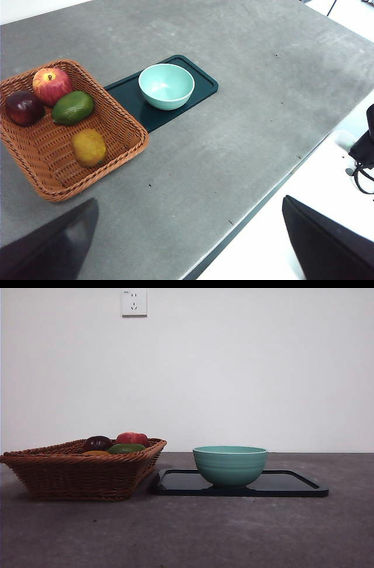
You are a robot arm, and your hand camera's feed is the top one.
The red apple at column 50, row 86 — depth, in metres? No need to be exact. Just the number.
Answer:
0.50
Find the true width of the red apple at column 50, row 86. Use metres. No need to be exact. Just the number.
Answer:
0.07
